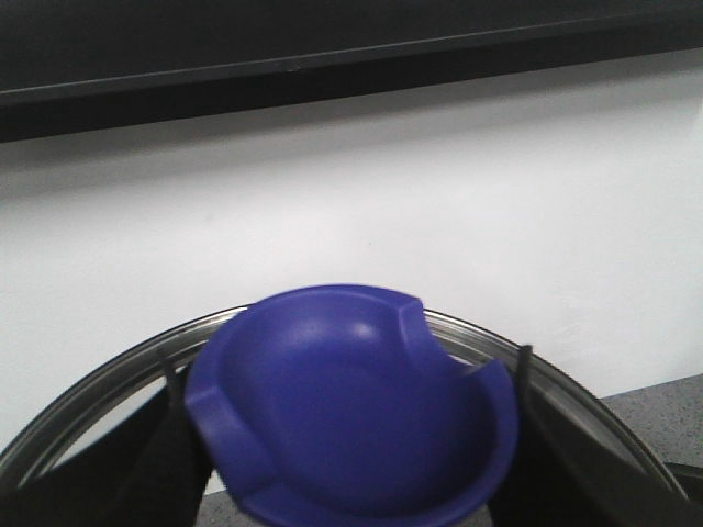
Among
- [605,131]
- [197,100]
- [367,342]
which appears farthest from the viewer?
[605,131]

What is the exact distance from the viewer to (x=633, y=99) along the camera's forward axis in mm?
388

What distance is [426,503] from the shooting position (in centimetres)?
8.3

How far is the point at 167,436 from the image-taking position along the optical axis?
0.075m

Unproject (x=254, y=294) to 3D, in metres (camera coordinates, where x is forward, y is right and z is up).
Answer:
(0.382, -0.070, -0.039)

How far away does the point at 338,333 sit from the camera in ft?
0.360

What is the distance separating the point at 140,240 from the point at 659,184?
0.385m

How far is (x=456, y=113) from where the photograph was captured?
0.363m

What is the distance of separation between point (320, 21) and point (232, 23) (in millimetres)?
43

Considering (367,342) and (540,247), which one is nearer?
(367,342)

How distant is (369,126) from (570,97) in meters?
0.144

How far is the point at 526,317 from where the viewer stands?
0.449 metres

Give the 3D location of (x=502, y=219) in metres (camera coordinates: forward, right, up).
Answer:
(0.404, 0.112, 0.015)

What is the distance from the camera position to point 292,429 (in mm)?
94

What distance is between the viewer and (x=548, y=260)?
0.429m

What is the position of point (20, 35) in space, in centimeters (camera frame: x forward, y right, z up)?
(24.6, -15.1, 9.2)

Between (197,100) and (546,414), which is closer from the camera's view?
(546,414)

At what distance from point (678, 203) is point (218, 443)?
45.3cm

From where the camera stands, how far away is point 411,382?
0.333ft

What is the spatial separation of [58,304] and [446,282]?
271 millimetres

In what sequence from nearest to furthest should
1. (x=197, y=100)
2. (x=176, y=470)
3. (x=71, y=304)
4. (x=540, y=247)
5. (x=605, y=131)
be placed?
(x=176, y=470)
(x=197, y=100)
(x=71, y=304)
(x=605, y=131)
(x=540, y=247)

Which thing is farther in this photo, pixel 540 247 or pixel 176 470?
pixel 540 247

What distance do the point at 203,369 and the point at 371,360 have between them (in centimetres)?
3.3
